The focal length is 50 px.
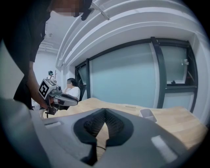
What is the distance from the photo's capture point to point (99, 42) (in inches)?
31.48

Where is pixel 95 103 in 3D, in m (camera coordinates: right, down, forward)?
(-0.133, 0.278, 0.661)

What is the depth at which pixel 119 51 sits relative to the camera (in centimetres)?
93.9

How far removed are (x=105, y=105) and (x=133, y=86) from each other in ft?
2.020

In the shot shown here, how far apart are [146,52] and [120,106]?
1017 mm

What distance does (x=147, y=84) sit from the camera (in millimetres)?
705

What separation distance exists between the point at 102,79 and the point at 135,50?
969 mm

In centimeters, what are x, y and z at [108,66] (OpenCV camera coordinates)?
(7.7, -41.0, 111.5)

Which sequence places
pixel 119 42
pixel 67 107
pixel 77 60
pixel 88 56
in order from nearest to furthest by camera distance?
pixel 67 107 < pixel 119 42 < pixel 88 56 < pixel 77 60

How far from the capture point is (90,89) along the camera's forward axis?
4.953 ft

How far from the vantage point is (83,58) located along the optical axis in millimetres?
1391

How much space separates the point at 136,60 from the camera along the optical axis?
779mm

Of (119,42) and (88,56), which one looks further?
(88,56)

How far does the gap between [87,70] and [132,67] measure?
1.210 m

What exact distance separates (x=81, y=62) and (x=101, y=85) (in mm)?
1195

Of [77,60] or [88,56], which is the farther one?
[77,60]

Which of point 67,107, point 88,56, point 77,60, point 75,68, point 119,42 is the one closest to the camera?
point 67,107

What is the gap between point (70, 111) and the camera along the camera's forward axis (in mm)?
438

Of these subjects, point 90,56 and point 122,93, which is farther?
point 90,56

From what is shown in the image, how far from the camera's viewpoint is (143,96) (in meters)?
0.744

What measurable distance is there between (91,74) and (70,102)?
54.10 inches

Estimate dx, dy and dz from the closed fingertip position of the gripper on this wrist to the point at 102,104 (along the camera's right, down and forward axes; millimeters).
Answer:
(-32, 224, 521)

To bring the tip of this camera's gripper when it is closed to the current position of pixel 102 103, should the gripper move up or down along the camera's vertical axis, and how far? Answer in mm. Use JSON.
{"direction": "down", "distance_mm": 222}

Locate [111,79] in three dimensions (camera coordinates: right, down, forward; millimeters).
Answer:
(139, -99, 1090)

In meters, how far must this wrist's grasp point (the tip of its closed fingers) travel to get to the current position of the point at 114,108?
0.482

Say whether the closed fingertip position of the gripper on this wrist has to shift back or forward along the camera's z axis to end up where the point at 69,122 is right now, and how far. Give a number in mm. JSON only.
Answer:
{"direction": "back", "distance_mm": 64}

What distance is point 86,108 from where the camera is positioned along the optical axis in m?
0.539
